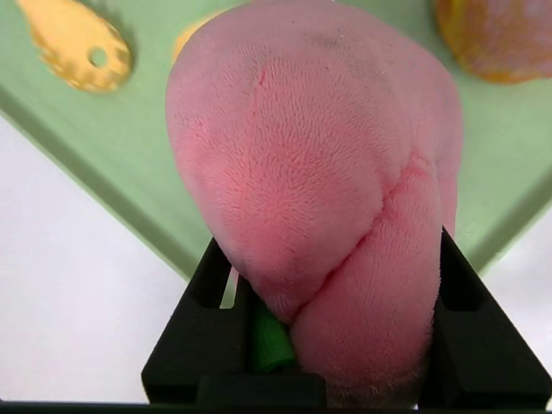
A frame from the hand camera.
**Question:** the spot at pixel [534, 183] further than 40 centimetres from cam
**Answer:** No.

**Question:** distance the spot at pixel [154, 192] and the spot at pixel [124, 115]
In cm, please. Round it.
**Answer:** 4 centimetres.

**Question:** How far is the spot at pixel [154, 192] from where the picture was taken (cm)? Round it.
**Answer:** 20 centimetres.

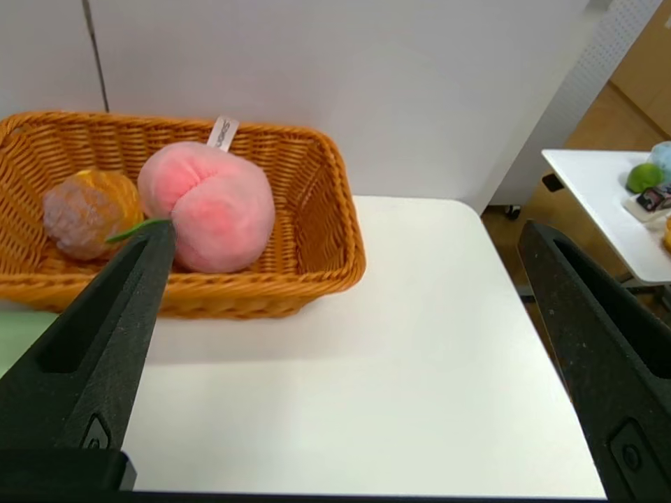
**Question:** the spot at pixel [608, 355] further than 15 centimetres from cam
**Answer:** No.

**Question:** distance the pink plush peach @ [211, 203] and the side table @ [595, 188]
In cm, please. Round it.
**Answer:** 108 centimetres.

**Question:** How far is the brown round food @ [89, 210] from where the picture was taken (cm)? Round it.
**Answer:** 33 centimetres.

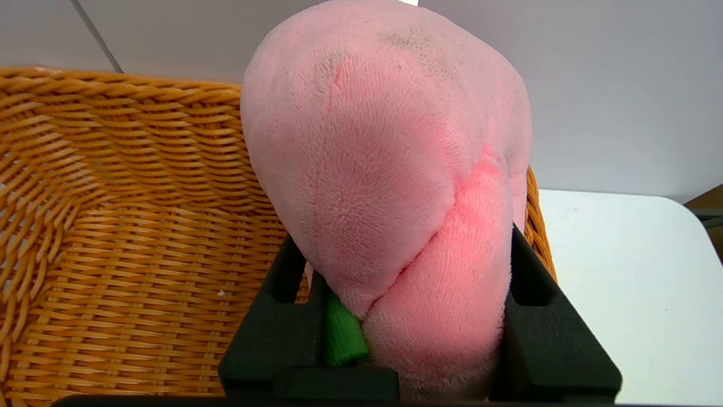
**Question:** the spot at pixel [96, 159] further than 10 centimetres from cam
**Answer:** Yes.

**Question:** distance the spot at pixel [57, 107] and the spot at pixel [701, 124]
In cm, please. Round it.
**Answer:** 37 centimetres.

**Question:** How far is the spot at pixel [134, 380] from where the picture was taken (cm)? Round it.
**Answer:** 19 centimetres.

